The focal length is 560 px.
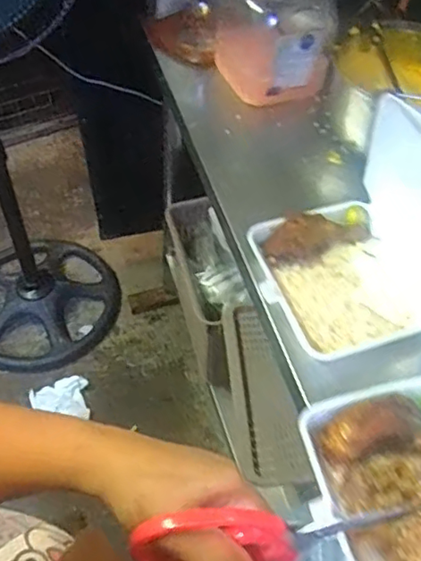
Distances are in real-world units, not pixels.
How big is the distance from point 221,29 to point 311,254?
1.357ft

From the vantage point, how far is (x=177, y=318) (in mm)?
1502

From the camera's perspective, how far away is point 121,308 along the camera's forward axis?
1503 mm

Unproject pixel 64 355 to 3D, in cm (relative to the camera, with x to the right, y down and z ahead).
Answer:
(-35.9, 18.5, 142.2)

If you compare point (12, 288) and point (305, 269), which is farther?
point (12, 288)

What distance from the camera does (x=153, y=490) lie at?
0.35 meters

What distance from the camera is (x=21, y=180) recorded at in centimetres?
186.1

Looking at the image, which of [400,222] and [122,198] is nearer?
[400,222]

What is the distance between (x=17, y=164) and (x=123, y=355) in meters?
0.83

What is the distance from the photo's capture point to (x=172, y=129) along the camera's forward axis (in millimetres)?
1163

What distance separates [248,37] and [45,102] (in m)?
1.16

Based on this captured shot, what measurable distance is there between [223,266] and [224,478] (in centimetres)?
75.5

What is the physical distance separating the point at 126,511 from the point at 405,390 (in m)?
0.30

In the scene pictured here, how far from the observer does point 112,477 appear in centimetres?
35.6

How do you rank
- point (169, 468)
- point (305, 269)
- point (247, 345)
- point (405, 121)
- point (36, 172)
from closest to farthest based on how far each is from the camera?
point (169, 468)
point (405, 121)
point (305, 269)
point (247, 345)
point (36, 172)

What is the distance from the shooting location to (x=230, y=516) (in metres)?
0.34

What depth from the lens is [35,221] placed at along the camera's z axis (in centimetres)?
168.2

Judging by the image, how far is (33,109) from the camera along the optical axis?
5.822 feet

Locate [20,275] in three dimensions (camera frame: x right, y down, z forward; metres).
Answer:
(-0.496, -0.014, 1.490)

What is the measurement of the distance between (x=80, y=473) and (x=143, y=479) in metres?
0.04

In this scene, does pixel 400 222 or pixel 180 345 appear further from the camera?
pixel 180 345

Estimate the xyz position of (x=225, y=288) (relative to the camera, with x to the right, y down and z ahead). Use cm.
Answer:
(2.9, 1.5, 105.1)

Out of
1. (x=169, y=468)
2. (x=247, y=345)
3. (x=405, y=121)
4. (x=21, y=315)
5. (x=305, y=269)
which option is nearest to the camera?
(x=169, y=468)
